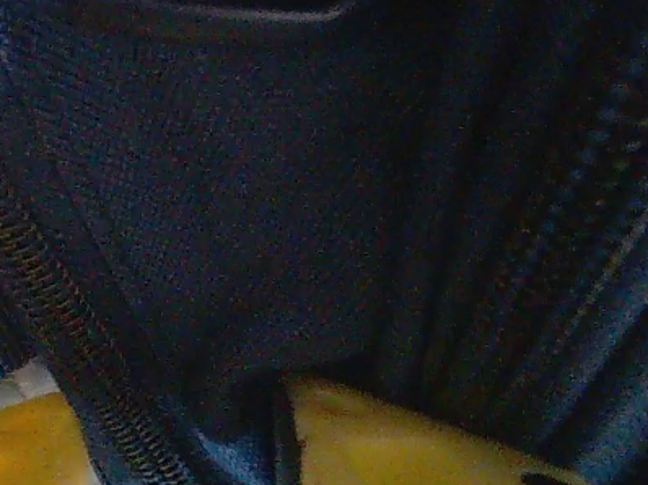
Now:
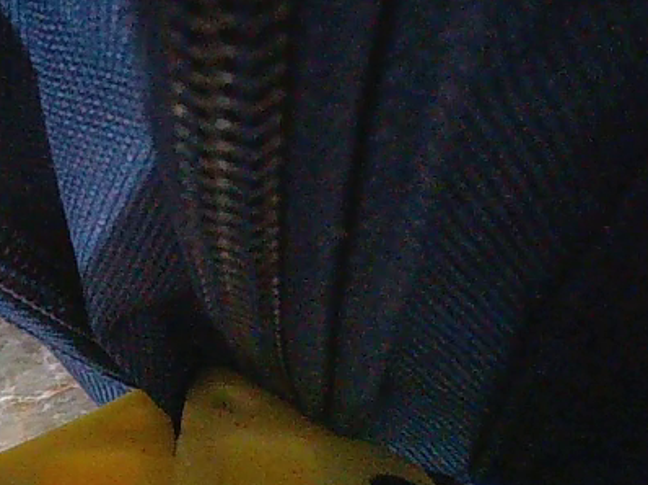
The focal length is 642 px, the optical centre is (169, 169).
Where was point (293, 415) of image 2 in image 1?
on the gripper
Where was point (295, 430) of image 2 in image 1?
on the gripper
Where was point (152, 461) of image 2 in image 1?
on the gripper
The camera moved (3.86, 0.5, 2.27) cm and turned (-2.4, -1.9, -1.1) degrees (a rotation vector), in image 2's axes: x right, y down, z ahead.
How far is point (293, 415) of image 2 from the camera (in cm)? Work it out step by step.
In image 1: it moves with the camera, so can't triangulate
Depth by eye ≈ 7.6 cm
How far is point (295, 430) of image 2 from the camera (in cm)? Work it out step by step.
In image 1: it moves with the camera, so can't triangulate
Depth by eye ≈ 7.3 cm
